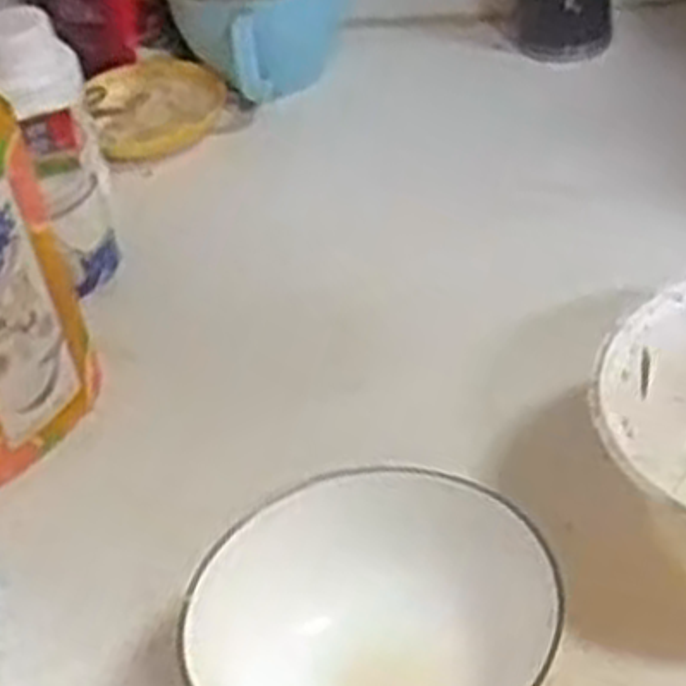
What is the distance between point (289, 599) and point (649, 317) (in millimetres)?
193

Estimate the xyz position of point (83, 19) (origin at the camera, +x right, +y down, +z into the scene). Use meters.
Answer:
(-0.172, -0.216, 0.930)

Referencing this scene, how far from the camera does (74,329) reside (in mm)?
678

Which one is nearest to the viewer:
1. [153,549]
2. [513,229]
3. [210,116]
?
[153,549]

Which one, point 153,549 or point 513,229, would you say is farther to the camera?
point 513,229

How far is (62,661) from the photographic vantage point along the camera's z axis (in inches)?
23.14

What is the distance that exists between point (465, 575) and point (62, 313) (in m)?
0.253

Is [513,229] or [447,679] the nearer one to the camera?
[447,679]

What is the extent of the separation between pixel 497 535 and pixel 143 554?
0.626 feet

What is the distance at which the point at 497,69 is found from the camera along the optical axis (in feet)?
2.913

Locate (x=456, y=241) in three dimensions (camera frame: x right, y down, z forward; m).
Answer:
(0.066, -0.059, 0.790)

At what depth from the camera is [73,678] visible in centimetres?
57.9

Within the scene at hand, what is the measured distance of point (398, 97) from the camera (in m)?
0.856

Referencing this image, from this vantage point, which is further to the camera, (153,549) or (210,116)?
(210,116)

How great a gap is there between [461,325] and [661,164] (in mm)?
176

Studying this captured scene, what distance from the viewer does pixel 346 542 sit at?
53.0 centimetres

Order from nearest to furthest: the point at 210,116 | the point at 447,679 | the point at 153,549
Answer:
the point at 447,679 < the point at 153,549 < the point at 210,116

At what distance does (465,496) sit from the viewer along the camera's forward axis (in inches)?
20.86

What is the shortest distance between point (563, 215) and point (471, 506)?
308 mm

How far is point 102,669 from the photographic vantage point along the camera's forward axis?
582 mm

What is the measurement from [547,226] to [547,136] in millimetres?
55

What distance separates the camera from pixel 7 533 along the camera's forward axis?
64.1cm

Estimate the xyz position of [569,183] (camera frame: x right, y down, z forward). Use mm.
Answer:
(133, -94, 789)
